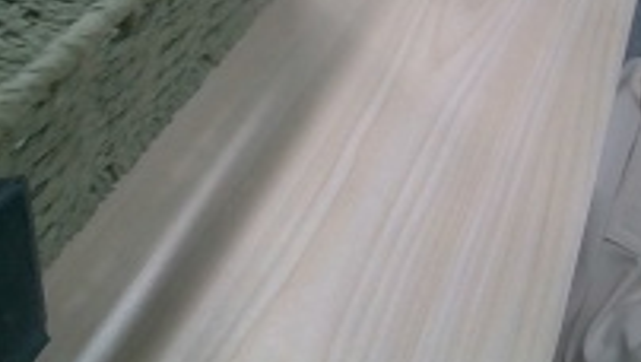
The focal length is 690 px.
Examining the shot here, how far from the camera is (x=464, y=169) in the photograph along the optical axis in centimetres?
24.2

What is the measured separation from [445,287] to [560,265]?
1.80 inches

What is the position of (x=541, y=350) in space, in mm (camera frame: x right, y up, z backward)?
(66, -51, -212)

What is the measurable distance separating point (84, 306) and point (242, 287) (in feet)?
0.139

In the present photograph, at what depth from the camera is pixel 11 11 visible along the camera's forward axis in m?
0.212

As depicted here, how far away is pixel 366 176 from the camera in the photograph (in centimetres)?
22.7

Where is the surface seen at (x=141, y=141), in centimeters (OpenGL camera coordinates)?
(-5.2, 1.2, -19.6)

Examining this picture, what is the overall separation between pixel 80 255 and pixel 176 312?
1.17 inches

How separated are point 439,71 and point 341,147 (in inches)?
2.42

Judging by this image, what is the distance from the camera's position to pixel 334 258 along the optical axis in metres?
0.206

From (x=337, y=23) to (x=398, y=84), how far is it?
34 millimetres

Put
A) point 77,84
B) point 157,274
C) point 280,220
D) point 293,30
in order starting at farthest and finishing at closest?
point 293,30, point 280,220, point 157,274, point 77,84

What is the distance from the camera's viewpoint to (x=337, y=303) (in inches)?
7.82

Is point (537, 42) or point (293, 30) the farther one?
point (537, 42)

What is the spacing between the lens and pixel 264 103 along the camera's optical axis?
23.0cm

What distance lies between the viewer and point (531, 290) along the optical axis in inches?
8.79

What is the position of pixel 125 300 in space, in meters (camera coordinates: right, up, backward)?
(-0.051, -0.031, -0.180)

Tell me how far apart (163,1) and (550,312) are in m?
0.151

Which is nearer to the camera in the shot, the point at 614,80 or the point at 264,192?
the point at 264,192

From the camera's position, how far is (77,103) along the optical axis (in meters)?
0.141

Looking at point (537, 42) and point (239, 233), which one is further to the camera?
point (537, 42)

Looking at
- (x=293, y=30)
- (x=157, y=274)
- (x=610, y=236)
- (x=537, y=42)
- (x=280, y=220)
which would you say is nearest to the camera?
(x=157, y=274)

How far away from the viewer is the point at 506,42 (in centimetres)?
28.9
